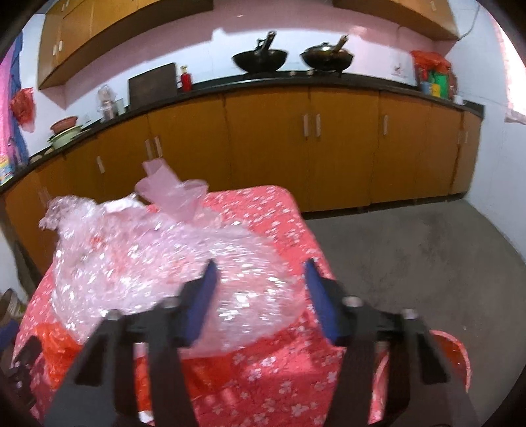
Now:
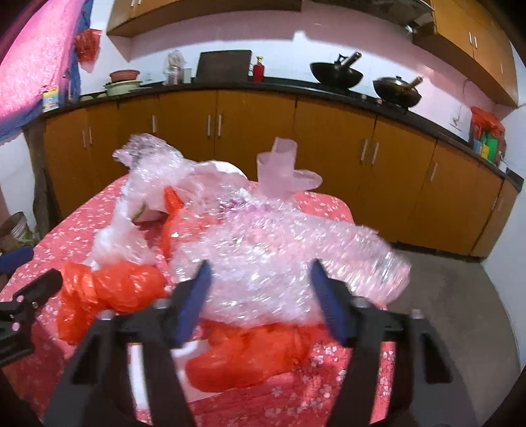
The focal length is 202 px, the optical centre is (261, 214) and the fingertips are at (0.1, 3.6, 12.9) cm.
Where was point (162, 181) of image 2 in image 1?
[83, 232]
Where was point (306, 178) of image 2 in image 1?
[194, 187]
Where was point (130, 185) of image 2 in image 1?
[59, 245]
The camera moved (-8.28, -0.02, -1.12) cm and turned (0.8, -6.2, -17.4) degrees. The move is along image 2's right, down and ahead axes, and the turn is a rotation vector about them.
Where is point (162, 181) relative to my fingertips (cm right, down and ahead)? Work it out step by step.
In image 1: (83, 232)
Lens distortion: too large to triangulate
Estimated depth ≈ 20.9 cm
Right of the camera ≈ -11.4 cm
Down from the camera ≈ -3.8 cm
From the fingertips = (right, down, depth) - fingertips = (-11.4, -3.8, 20.9) - (0.1, 3.6, 12.9) = (-11.5, -7.4, 8.0) cm
If I closed now, would that point be between the fingertips? no
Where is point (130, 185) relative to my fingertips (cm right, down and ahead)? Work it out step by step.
In image 1: (59, 245)
Lens distortion: too large to triangulate
Estimated depth ≈ 19.1 cm
Right of the camera ≈ -14.8 cm
Down from the camera ≈ -3.3 cm
From the fingertips = (right, down, depth) - fingertips = (-14.8, -3.3, 19.1) - (0.1, 3.6, 12.9) = (-14.9, -6.9, 6.2) cm
If I closed now, would that point be between the fingertips? no
